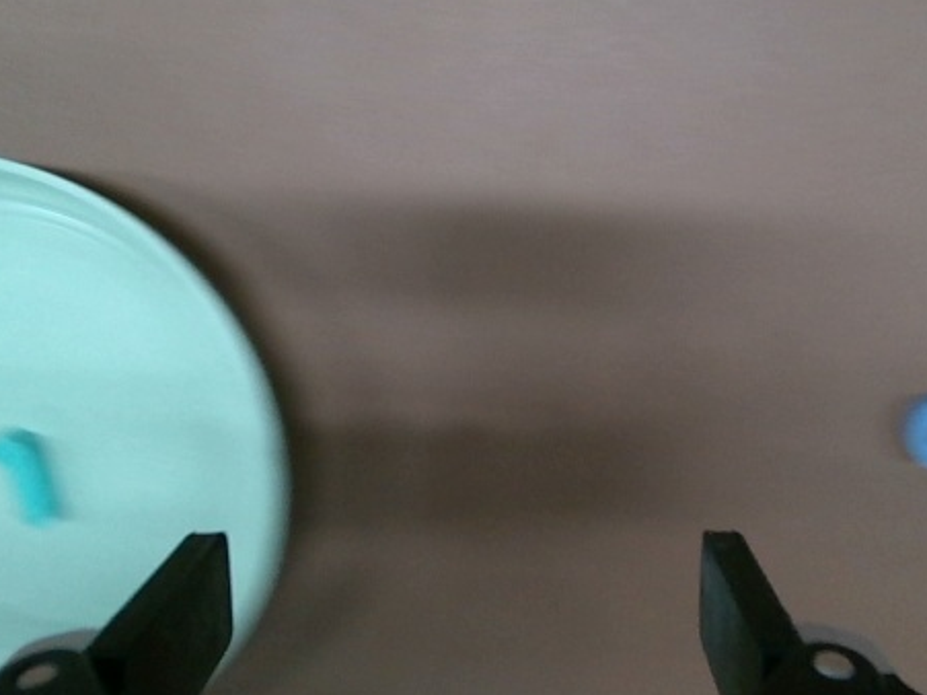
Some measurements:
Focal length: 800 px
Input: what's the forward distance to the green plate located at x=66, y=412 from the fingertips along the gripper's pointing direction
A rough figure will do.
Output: About 0.10 m, forward only.
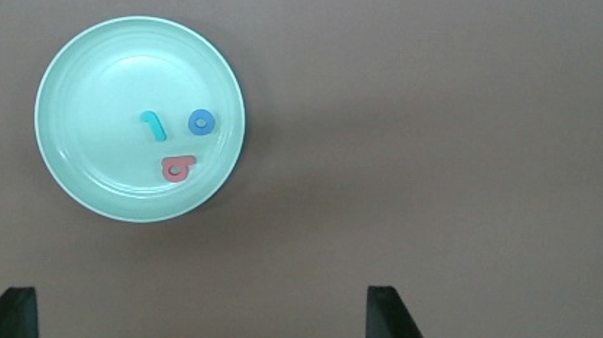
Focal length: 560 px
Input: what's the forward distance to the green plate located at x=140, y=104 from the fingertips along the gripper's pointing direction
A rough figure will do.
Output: About 0.39 m, forward only.
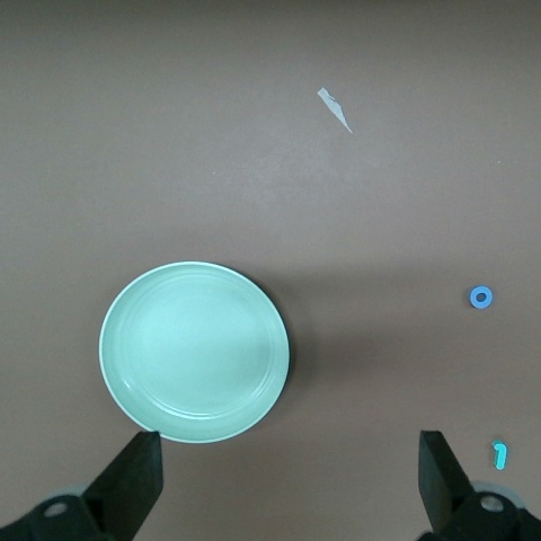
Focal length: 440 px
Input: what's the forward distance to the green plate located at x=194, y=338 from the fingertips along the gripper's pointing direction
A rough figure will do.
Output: About 0.31 m, forward only.
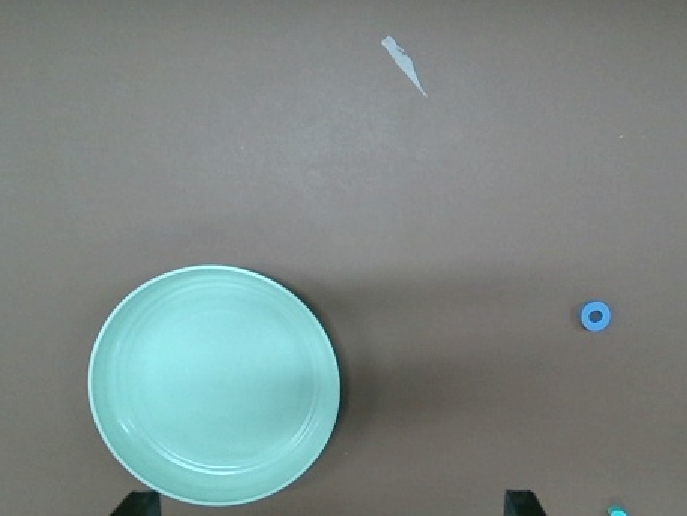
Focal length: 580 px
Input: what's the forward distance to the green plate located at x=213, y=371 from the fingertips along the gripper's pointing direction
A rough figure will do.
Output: About 0.31 m, forward only.
